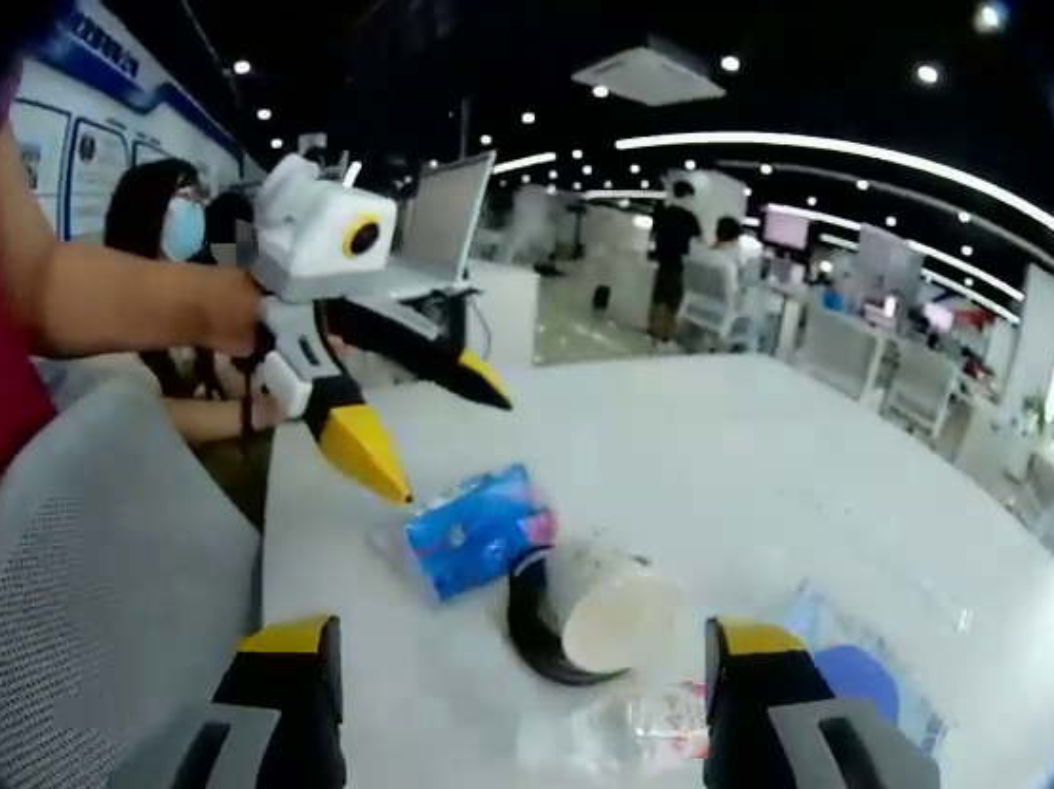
[request] Looking at the picture, what's the actual width of the blue packet at <465, 540>? A rough figure will do.
[reply] 7 centimeters
[request] Of the laptop at <444, 211> and the blue packet at <465, 540>, which sits deeper in the scene?
[reply] The laptop
[request] How far would I have to move to get from the laptop at <444, 211> to the blue packet at <465, 540> in a straight line? A rough figure will do.
[reply] 65 centimeters
